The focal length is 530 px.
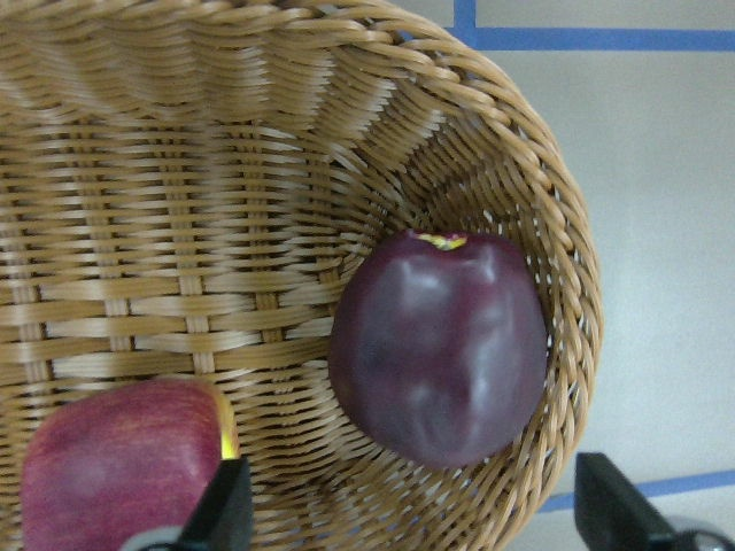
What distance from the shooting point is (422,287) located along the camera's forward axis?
0.183 meters

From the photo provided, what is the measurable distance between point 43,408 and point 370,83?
0.611ft

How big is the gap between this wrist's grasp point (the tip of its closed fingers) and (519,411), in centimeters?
5.4

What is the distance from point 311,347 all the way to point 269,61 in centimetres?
11.9

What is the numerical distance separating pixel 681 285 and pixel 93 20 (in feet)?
0.915

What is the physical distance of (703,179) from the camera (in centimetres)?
26.3

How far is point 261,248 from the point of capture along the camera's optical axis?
0.224m

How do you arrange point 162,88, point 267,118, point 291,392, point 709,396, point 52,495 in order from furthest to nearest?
point 709,396 > point 291,392 > point 267,118 > point 162,88 > point 52,495

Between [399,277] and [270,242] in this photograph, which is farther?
[270,242]

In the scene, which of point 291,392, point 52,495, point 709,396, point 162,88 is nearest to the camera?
point 52,495

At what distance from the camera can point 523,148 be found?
0.180m

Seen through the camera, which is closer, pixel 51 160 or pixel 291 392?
pixel 51 160

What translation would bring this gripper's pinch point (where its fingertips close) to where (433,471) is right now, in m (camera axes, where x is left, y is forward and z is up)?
(-0.016, 0.077, -0.029)

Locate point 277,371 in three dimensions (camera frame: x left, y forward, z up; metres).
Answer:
(0.041, 0.237, -0.042)

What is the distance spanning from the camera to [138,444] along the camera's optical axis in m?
0.179

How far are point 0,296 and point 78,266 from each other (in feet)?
0.107

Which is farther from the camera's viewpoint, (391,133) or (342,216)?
(342,216)

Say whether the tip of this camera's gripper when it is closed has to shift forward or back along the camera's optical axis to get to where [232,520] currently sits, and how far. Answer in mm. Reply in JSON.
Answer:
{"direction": "back", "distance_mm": 33}

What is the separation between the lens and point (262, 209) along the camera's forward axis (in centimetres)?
22.2

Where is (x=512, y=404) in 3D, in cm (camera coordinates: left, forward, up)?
(-5.0, 18.9, -4.6)

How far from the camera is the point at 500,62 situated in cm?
23.8

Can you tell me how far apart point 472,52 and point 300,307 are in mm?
123

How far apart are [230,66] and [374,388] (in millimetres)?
122

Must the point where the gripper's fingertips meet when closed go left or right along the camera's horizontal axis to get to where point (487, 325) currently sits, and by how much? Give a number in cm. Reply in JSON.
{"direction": "right", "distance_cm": 2.8}

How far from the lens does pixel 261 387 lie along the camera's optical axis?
23.6 cm

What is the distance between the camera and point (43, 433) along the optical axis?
184 mm

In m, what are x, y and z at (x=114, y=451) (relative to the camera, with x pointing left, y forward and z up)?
(0.085, 0.177, -0.059)
